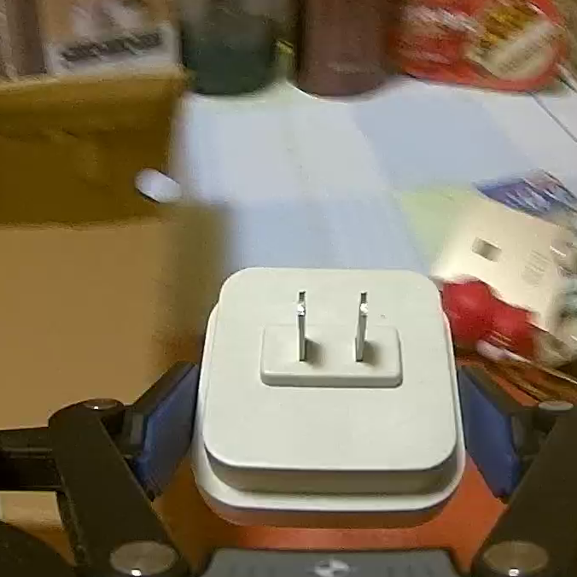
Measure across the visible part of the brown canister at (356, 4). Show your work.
Physical size ≈ 10.8 cm
Edge pixels: (298, 3), (397, 5)
Size in pixels = √((397 - 298)² + (5 - 3)²) = 99 px
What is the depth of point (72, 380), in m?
0.369
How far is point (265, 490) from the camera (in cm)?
11.8
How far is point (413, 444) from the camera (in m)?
0.118
